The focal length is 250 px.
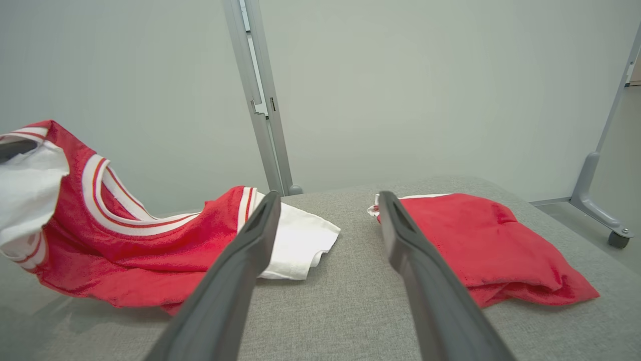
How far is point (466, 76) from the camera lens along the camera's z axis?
2.161 ft

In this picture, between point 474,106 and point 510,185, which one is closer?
point 474,106

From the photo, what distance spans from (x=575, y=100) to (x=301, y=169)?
85.0 cm

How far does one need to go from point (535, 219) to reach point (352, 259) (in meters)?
0.27

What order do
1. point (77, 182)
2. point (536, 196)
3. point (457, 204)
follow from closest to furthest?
1. point (77, 182)
2. point (457, 204)
3. point (536, 196)

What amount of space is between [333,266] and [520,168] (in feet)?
2.75

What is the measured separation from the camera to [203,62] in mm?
600

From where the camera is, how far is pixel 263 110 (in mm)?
662

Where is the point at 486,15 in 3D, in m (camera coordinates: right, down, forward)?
(0.418, -0.408, 0.598)

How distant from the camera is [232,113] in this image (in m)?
0.66

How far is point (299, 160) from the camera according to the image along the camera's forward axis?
0.73m

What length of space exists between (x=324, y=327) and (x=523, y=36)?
0.84 meters

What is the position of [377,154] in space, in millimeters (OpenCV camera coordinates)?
(173, -73, 738)

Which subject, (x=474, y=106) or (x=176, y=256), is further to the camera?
(x=474, y=106)

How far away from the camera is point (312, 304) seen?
23.7cm

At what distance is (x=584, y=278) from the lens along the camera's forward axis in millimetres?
213

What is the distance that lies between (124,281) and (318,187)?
1.879 ft

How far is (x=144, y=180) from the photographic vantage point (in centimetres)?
72.0

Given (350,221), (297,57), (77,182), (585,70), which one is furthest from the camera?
(585,70)

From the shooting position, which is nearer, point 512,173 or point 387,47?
point 387,47

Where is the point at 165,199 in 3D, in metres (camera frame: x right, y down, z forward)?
(-0.472, 0.065, 0.750)

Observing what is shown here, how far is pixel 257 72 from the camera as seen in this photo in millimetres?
626

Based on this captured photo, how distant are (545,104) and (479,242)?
0.74m
